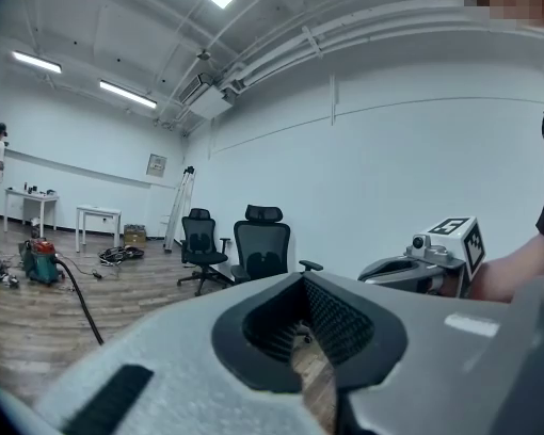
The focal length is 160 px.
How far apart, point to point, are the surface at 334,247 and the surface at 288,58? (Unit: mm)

2053

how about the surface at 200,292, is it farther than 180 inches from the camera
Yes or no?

no

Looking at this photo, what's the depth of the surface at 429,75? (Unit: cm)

69.9

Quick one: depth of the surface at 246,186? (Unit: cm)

223.3

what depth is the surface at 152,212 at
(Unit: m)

3.992

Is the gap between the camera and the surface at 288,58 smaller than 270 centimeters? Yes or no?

yes

